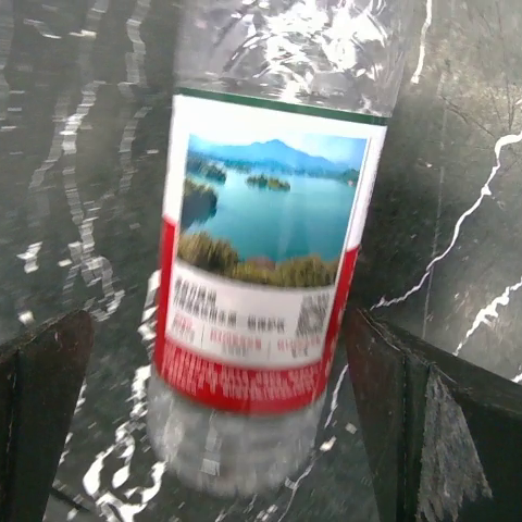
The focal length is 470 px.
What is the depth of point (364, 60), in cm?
15.9
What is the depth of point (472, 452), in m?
0.07
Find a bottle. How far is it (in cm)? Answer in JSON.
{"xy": [288, 64], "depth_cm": 16.7}
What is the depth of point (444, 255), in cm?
17.0
